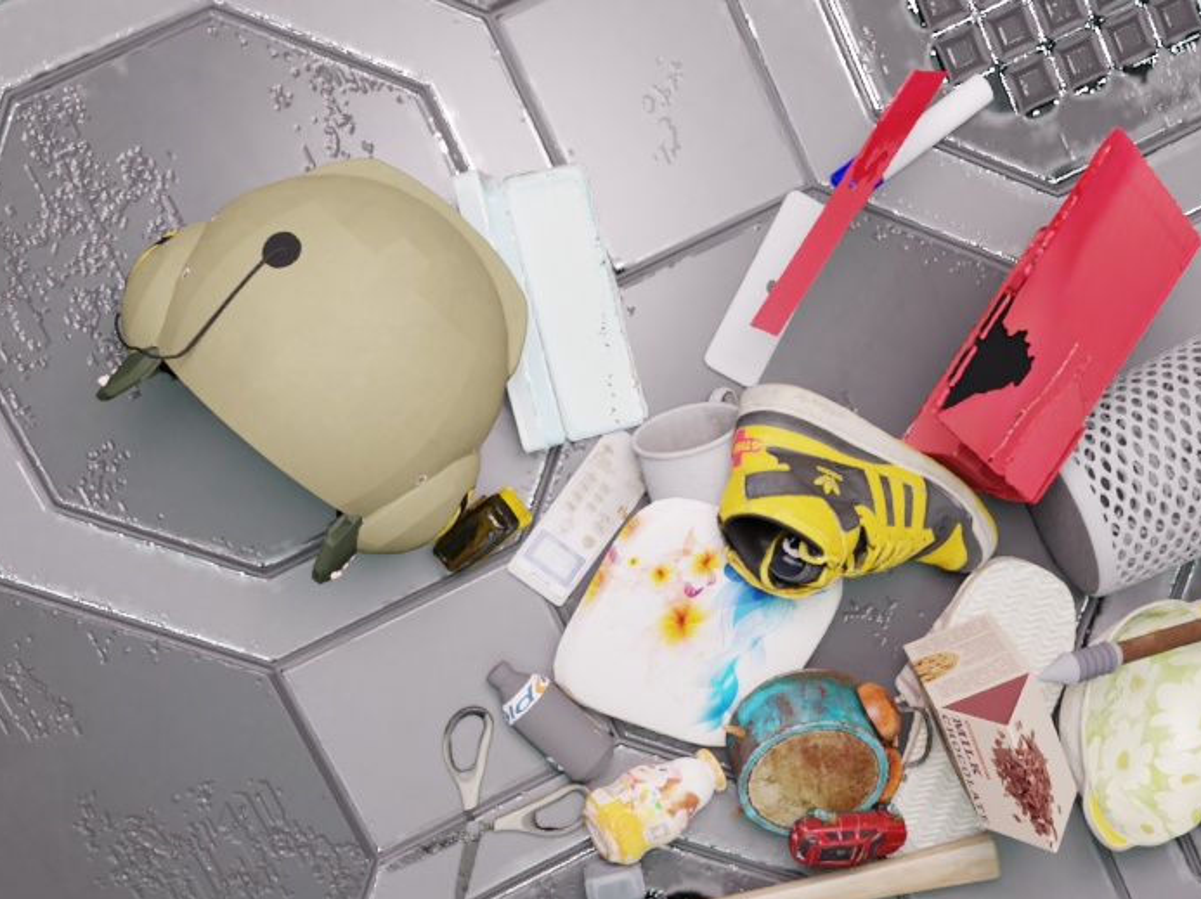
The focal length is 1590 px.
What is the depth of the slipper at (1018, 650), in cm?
124.4
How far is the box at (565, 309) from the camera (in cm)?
113.7
